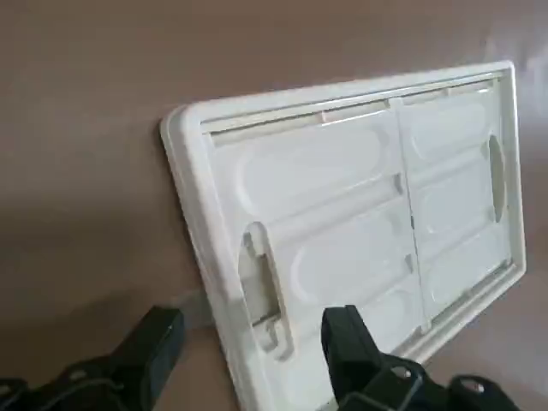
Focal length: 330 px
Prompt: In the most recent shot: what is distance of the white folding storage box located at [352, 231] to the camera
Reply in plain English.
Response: From the lens, the white folding storage box located at [352, 231] is about 28.9 cm away.

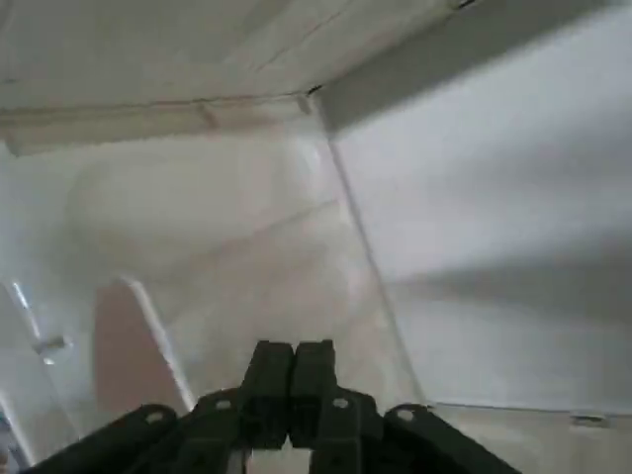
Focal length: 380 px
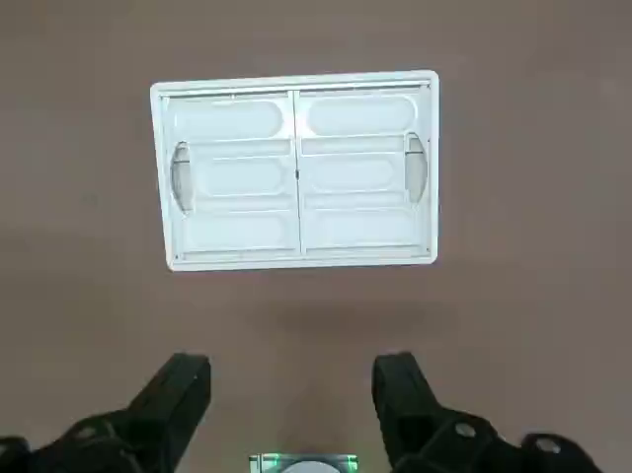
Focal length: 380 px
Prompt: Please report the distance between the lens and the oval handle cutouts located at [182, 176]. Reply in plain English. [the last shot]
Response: The oval handle cutouts located at [182, 176] sits 58.9 cm from the camera.

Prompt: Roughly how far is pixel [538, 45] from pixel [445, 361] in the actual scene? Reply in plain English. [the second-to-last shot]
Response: Measured in 3D, the distance from pixel [538, 45] to pixel [445, 361] is 19.4 cm.

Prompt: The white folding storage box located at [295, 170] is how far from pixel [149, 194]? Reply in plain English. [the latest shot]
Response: Between pixel [149, 194] and the white folding storage box located at [295, 170], the distance is 24.3 cm.

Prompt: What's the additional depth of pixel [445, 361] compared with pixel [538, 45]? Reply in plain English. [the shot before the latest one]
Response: The additional distance from the camera to pixel [445, 361], beyond pixel [538, 45], is 8.2 cm.

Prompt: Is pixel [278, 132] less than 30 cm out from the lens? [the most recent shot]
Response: no

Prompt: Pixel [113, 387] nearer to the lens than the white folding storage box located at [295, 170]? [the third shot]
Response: no

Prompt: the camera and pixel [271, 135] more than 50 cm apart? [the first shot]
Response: no

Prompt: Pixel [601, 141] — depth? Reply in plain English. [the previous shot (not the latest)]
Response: Pixel [601, 141] has a depth from the camera of 17.4 cm.

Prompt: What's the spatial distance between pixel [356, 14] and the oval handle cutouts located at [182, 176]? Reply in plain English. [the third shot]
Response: distance from pixel [356, 14] to the oval handle cutouts located at [182, 176] is roughly 35.6 cm

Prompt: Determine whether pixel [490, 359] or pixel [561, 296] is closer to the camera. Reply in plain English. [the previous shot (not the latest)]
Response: The nearer to the camera, of pixel [490, 359] and pixel [561, 296], is pixel [561, 296].

